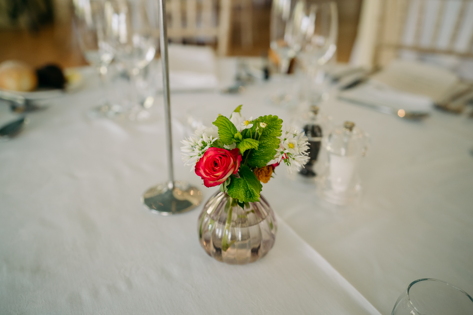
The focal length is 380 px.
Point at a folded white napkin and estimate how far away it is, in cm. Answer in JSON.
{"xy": [387, 98], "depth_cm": 76.8}
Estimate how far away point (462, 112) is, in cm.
71.5
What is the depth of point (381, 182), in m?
0.527
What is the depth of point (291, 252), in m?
0.403
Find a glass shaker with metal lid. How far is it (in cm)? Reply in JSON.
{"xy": [343, 164], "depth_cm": 46.5}
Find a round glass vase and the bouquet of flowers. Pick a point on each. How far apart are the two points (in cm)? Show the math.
Round glass vase: at (236, 229), depth ≈ 36.9 cm
Bouquet of flowers: at (244, 153), depth ≈ 35.2 cm
Offset in the image plane ≈ 7.5 cm
Depth offset = 36.9 - 35.2 = 1.7 cm
Total distance = √(offset in the image plane² + depth offset²) = √(7.5² + 1.7²) = 7.7 cm
